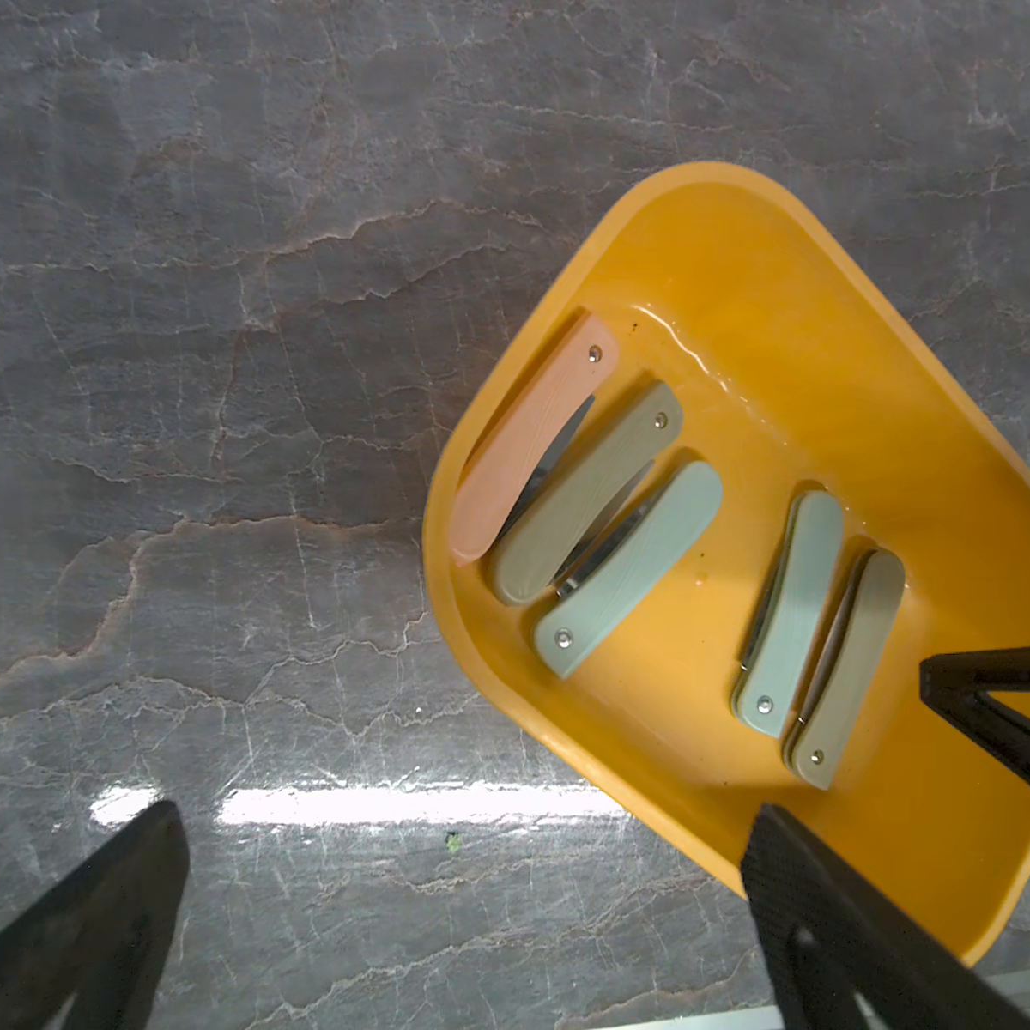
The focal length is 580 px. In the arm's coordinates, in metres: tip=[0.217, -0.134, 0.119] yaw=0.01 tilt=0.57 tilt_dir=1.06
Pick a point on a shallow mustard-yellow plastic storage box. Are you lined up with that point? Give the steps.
Shallow mustard-yellow plastic storage box: at (738, 305)
Where the gripper would land: (357, 665)
Gap right in the image ≈ 0.135 m
Gap up in the image ≈ 0.121 m
Image right, in the arm's axes = (cos(yaw), sin(yaw)) = (cos(0.01), sin(0.01)) = (1.000, 0.010)
Image up, in the arm's axes = (-sin(yaw), cos(yaw)) = (-0.010, 1.000)
Move = gap right × image right + gap up × image up = 0.135 × (1.000, 0.010) + 0.121 × (-0.010, 1.000) = (0.134, 0.122) m
Goal = tip + move = (0.217, -0.134) + (0.134, 0.122) = (0.351, -0.012) m
Distance to move = √(0.134² + 0.122²) = 0.181 m
Lined up (within 0.02 m)? 0.181 ≥ 0.02, so no
